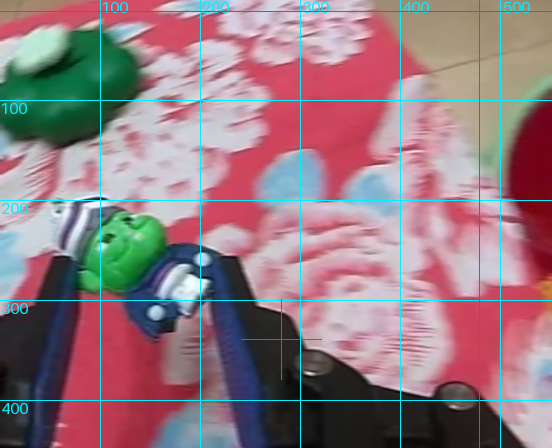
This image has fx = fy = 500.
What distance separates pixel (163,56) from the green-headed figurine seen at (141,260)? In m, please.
0.226
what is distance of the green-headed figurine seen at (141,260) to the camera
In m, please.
0.113
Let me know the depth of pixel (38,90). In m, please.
0.248
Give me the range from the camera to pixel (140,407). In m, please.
0.173
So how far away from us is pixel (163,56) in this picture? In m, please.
0.302
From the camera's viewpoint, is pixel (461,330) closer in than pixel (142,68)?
Yes
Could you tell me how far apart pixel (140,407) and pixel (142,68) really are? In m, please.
0.213
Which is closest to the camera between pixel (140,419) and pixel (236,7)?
pixel (140,419)
